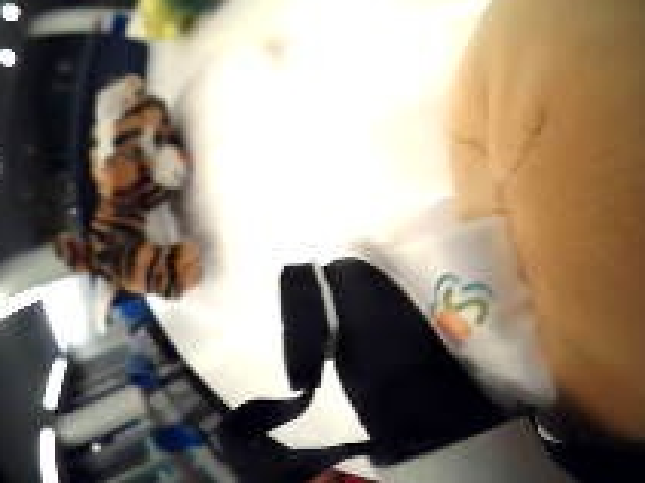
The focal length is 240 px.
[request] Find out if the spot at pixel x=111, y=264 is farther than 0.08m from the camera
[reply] yes
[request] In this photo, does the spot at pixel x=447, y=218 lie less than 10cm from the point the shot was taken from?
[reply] yes
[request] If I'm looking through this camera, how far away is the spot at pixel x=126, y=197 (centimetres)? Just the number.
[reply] 11.9
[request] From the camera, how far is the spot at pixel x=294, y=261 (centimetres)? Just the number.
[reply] 11.7
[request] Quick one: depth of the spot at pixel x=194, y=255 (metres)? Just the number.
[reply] 0.154
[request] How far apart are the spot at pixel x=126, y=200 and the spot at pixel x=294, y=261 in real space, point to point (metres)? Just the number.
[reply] 0.114
